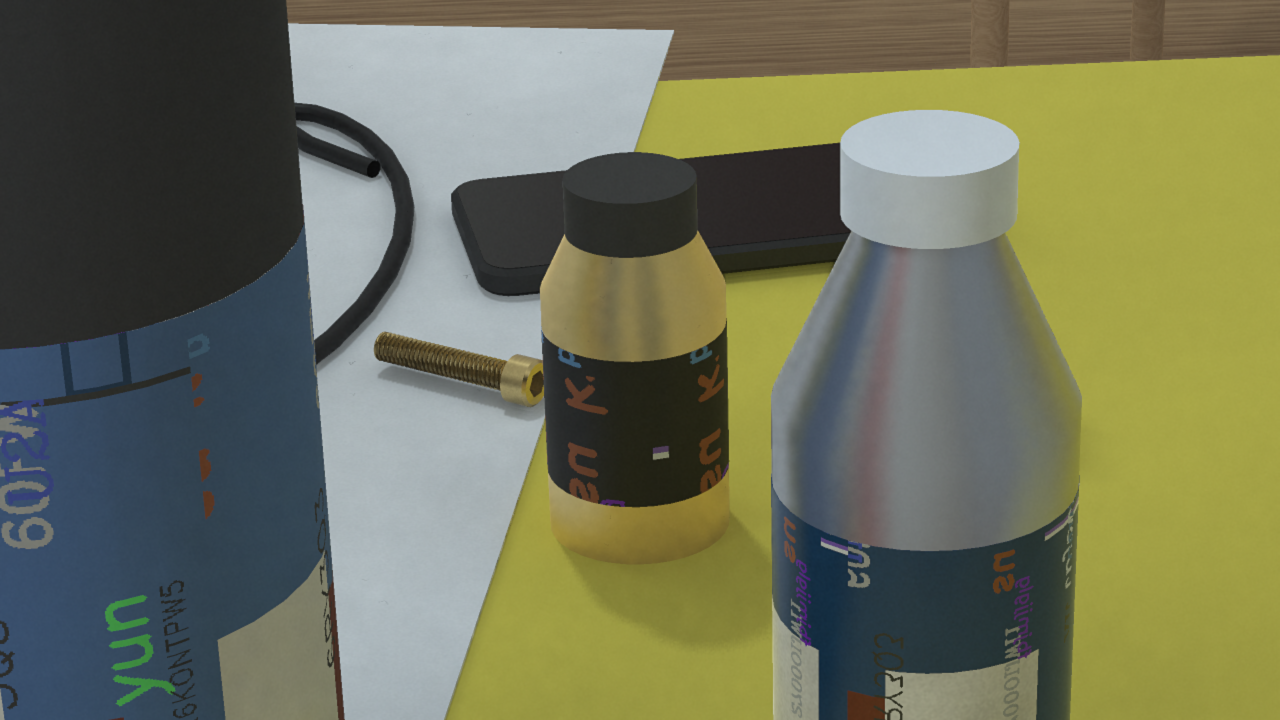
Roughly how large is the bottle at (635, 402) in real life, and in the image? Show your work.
True size ~ 9.4 cm
Opposite edges: (628, 152), (640, 563)
Size in pixels = sqrt((640 - 628)**2 + (563 - 152)**2) = 411 px
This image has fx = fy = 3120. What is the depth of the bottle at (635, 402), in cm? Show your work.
Depth = focal length * true size / size in pixels = 3120 * 9.4 / 411 = 71.4 cm
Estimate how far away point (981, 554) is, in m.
0.529
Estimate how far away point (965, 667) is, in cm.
53.8
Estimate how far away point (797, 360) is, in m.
0.538
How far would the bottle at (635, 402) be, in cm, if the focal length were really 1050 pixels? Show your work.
Depth = focal length * true size / size in pixels = 1050 * 9.4 / 411 = 24.0 cm
